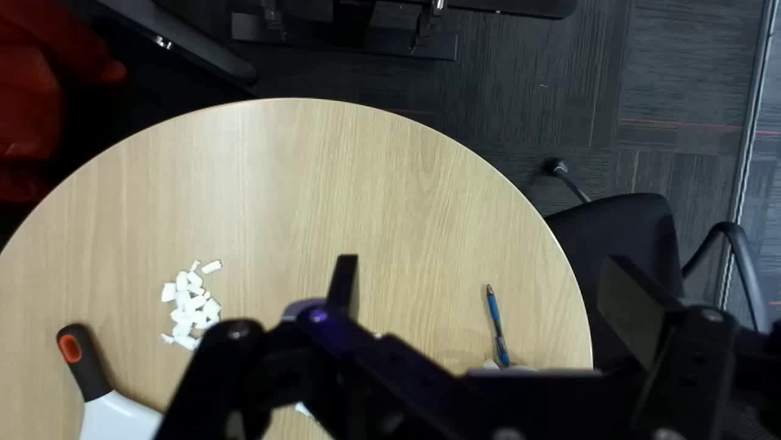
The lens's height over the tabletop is 63 centimeters.
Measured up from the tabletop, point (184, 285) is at 0 centimeters.
